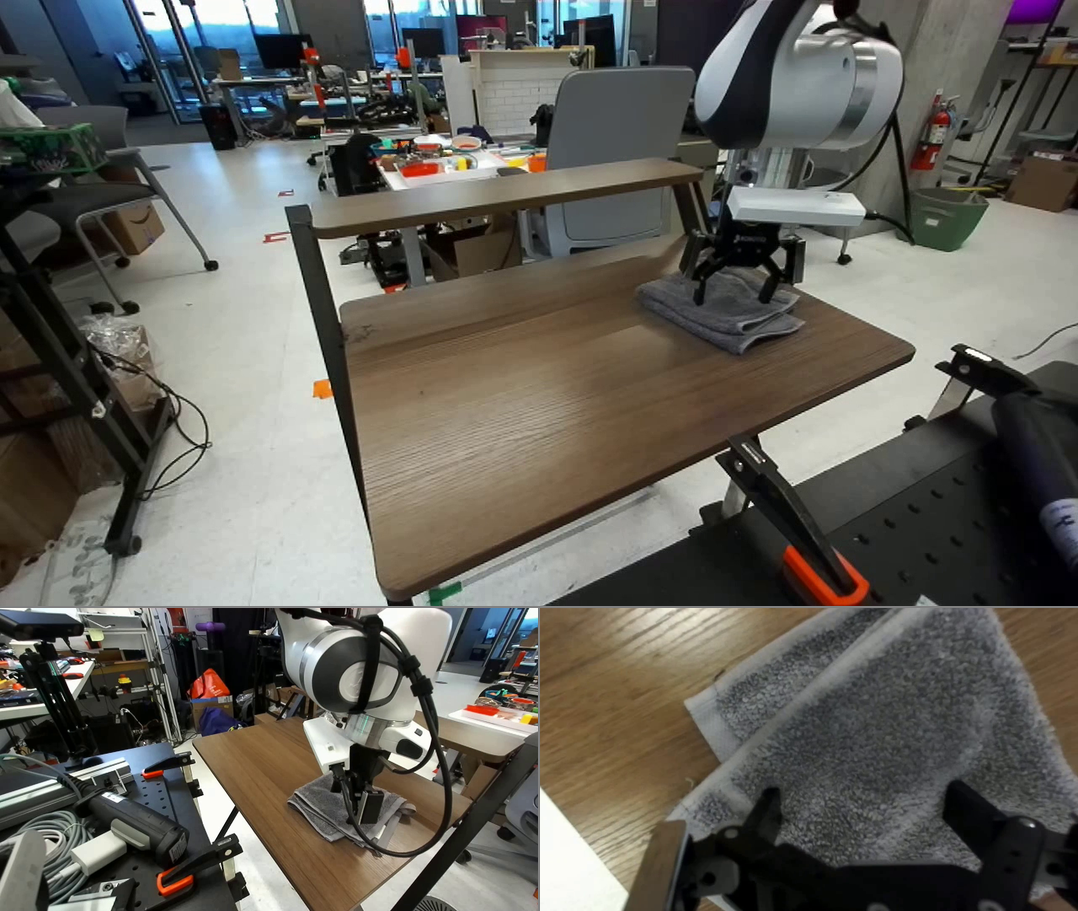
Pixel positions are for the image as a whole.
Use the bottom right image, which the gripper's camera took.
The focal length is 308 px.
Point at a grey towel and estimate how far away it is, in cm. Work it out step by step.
Location: (877, 735)
Edge pixels: (705, 738), (1056, 738)
Apparent size = 1056 − 705 = 351 px
Actual size ≈ 17.3 cm
Depth = focal length × actual size ÷ apparent size = 308 × 17.3 ÷ 351 = 15.2 cm
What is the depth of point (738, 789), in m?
0.153
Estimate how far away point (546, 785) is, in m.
0.153
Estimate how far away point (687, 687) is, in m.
0.143
